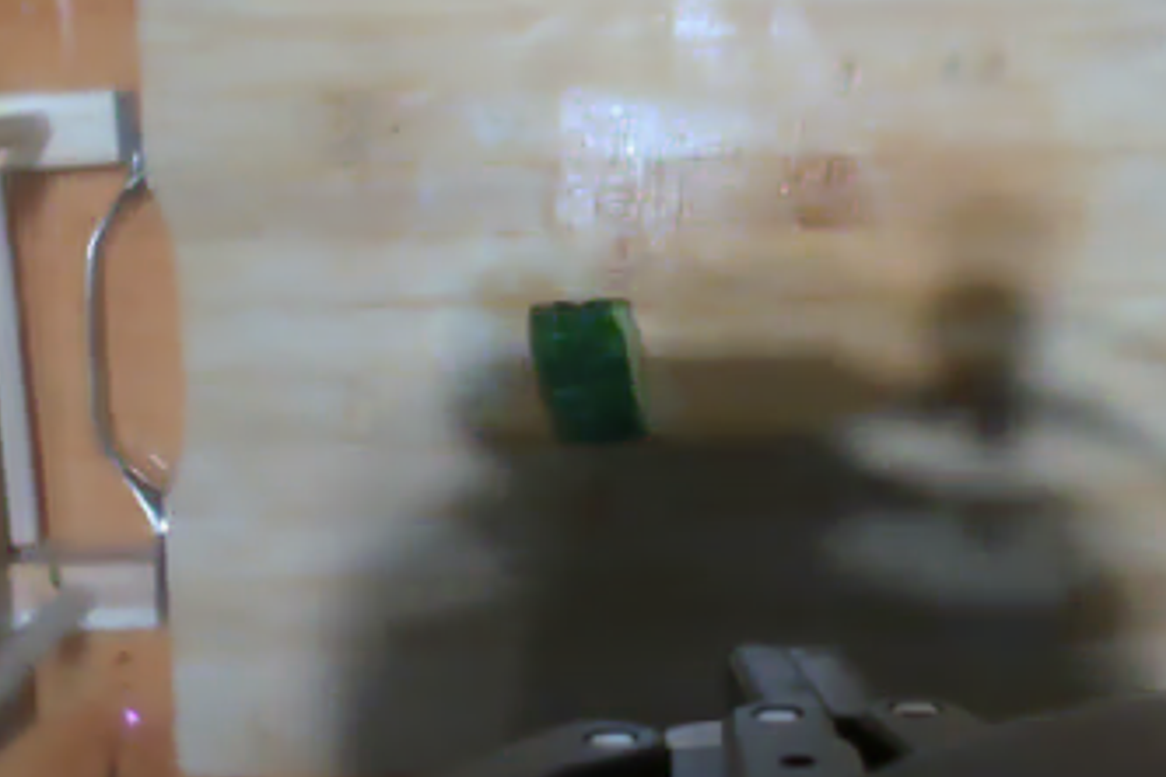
width (the cucumber):
1.0 inches
the board z-depth:
16.1 inches
camera depth of the cucumber:
15.5 inches
